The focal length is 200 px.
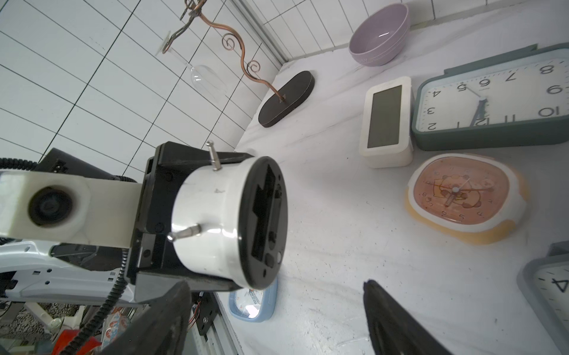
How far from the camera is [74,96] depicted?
0.53 meters

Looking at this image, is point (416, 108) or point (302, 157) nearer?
point (416, 108)

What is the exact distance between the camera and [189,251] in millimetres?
123

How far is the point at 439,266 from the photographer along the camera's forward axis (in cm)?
24.3

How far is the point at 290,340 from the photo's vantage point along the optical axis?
32.4 cm

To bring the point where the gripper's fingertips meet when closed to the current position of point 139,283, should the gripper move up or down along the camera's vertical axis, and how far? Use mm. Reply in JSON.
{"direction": "down", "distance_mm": 19}

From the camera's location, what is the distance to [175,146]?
162 mm

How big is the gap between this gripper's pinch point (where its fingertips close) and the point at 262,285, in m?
0.03

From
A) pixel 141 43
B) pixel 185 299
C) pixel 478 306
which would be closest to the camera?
pixel 185 299

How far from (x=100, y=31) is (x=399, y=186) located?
784mm

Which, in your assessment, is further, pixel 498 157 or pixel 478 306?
pixel 498 157

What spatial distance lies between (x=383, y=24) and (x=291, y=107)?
0.28m

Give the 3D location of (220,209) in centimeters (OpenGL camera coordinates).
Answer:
(-3.1, -1.7, -11.0)

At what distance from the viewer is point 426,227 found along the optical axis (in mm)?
267

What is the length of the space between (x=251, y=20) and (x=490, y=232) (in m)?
0.83

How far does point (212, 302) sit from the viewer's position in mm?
474

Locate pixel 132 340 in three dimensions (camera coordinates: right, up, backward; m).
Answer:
(-0.045, -0.047, -0.061)

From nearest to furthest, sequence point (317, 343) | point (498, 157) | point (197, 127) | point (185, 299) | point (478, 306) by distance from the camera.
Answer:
point (185, 299) < point (478, 306) < point (498, 157) < point (317, 343) < point (197, 127)

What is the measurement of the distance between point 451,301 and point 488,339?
3.5cm

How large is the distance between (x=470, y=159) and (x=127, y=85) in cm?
78.4

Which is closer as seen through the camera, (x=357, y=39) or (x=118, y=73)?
(x=357, y=39)

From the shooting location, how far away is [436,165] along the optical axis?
0.26 metres

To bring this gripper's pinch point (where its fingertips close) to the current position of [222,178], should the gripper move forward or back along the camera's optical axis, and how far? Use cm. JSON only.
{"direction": "forward", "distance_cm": 2.2}

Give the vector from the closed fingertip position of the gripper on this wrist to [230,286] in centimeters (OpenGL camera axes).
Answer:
(-3.1, -1.5, -3.2)

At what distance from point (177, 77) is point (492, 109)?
2.449 feet

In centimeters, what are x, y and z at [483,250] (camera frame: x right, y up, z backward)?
(23.3, -7.7, -22.4)

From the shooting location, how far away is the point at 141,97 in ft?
1.99
